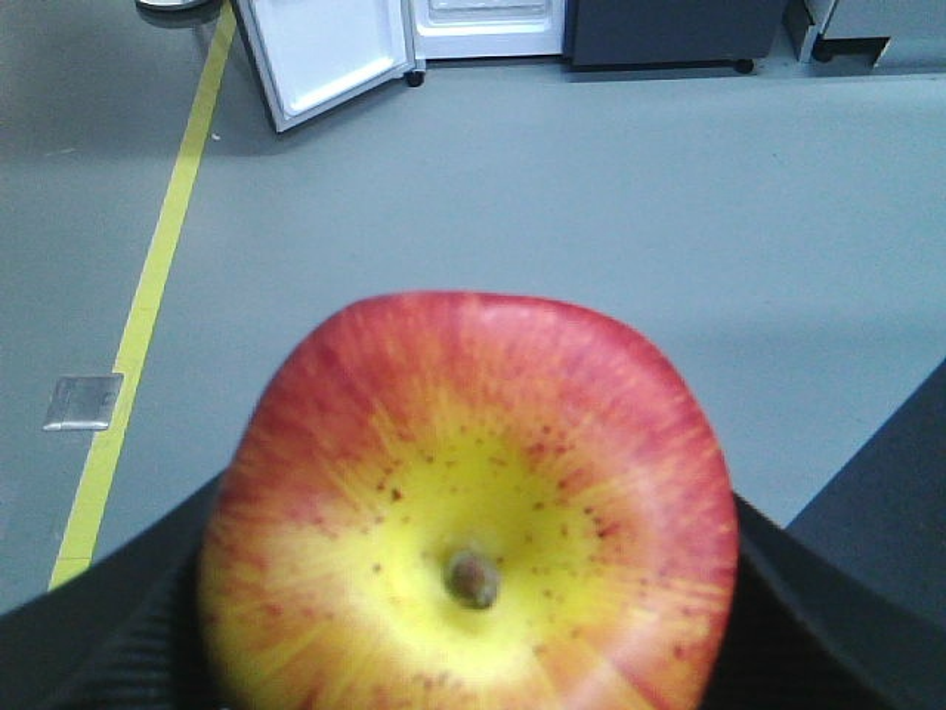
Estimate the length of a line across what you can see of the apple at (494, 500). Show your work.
Real span ≈ 6.3 cm
Endpoints: (216, 500), (732, 500)
Span in pixels = 732 − 216 = 516 px
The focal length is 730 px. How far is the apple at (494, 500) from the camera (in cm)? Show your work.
Distance = focal length × real span ÷ span in pixels = 730 × 6.3 ÷ 516 = 8.9 cm
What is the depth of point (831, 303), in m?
1.413
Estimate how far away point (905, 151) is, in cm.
164.0
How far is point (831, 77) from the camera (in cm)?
179.4
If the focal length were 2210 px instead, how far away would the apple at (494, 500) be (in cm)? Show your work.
Distance = focal length × real span ÷ span in pixels = 2210 × 6.3 ÷ 516 = 27.0 cm
